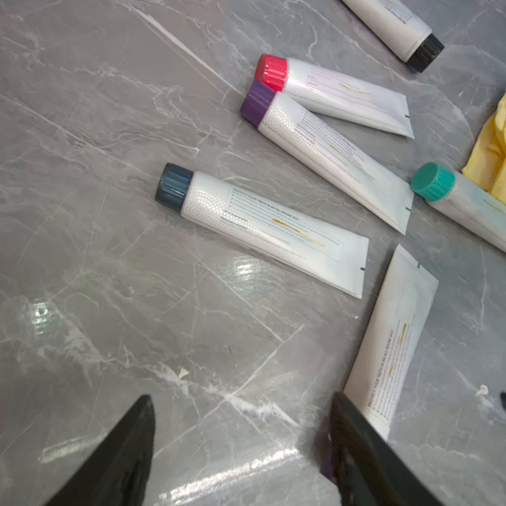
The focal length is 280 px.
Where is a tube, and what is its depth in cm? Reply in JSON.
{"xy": [318, 248], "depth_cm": 20.8}
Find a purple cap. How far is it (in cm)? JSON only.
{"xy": [254, 108], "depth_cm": 21.5}
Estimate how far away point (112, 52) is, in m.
0.223
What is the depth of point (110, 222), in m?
0.193
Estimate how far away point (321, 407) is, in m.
0.199
